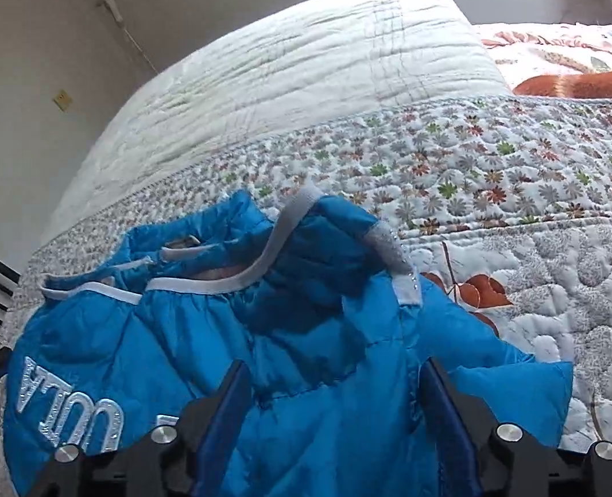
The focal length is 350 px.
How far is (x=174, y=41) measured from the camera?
4.818ft

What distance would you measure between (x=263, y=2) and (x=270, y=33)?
0.96 meters

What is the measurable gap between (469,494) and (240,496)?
108 mm

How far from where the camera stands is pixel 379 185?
0.846ft

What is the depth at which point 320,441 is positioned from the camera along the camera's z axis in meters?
0.12

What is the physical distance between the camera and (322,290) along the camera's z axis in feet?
0.55

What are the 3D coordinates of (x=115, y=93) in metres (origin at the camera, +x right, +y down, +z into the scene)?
(-1.008, -0.827, 1.535)

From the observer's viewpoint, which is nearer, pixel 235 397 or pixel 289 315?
pixel 235 397

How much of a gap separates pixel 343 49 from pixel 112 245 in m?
0.42

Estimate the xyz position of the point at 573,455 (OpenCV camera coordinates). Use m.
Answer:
(0.067, 0.051, 0.058)

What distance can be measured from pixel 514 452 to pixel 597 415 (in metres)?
0.11

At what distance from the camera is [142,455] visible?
0.07 meters

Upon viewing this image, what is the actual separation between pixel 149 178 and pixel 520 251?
1.582ft

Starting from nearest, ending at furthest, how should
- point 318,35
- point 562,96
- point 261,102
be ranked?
1. point 562,96
2. point 261,102
3. point 318,35

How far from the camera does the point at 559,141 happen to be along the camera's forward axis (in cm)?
21.0

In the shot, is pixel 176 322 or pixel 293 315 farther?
pixel 176 322

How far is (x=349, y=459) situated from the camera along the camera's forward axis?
0.11 meters

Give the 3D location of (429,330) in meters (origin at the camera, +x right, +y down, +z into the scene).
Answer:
(0.054, 0.036, 0.145)

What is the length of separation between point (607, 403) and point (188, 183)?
1.416ft

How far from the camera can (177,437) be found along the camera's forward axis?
7.2 centimetres

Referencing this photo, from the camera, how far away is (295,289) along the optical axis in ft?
0.57

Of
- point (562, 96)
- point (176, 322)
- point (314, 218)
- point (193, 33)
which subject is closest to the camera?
point (314, 218)

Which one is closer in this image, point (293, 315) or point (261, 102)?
point (293, 315)
